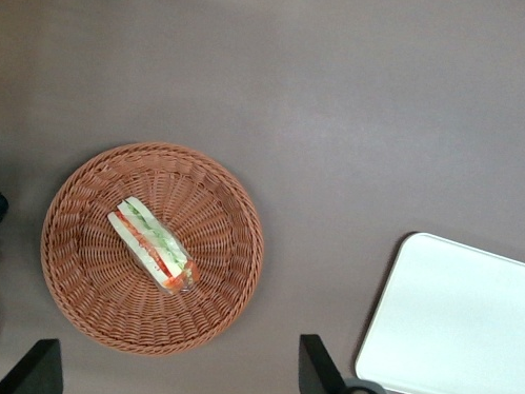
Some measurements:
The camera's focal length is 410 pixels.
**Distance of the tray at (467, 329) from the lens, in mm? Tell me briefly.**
The tray at (467, 329) has a depth from the camera of 670mm.

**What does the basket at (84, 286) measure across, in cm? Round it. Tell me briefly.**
The span of the basket at (84, 286) from edge to edge is 29cm.

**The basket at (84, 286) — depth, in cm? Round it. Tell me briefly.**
In camera coordinates, the basket at (84, 286) has a depth of 58cm.

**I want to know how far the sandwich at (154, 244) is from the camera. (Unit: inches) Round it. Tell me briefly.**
Relative to the camera, the sandwich at (154, 244) sits at a depth of 20in.

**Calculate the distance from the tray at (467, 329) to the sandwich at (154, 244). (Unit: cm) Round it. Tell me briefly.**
Straight-line distance, the tray at (467, 329) to the sandwich at (154, 244): 54cm.

